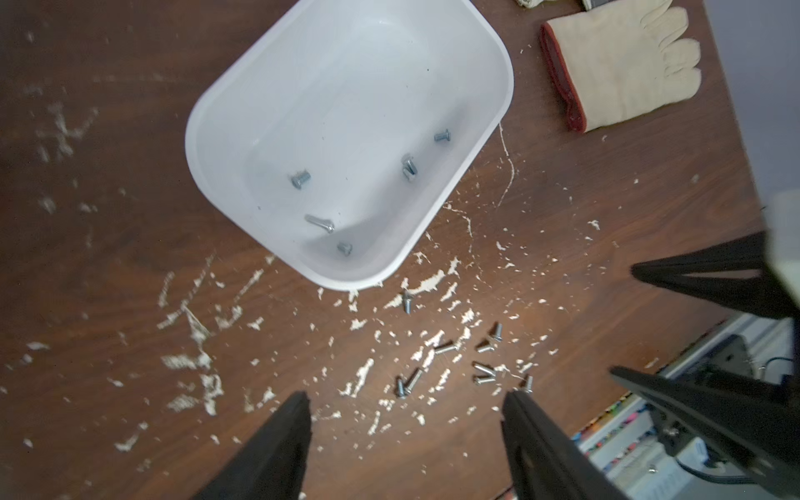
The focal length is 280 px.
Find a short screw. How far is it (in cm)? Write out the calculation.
Pixel: (323, 223)
Edges: (307, 214), (334, 229)
Size in pixels = sqrt((334 - 307)**2 + (229 - 214)**2) = 31 px
Actual size ~ 2.6 cm
Distance = focal length * actual size / size in pixels = 280 * 2.6 / 31 = 23.5 cm
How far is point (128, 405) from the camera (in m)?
0.209
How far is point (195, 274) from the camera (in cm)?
22.5
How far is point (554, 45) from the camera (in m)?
0.318
